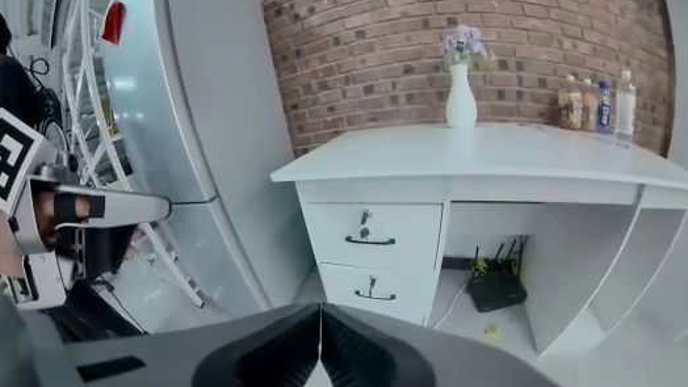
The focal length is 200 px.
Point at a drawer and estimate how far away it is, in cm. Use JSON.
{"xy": [401, 236], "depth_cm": 41.4}
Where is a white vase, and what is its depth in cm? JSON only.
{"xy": [462, 113], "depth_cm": 53.4}
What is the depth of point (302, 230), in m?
1.070
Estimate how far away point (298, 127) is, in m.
0.964
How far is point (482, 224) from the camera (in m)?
0.731
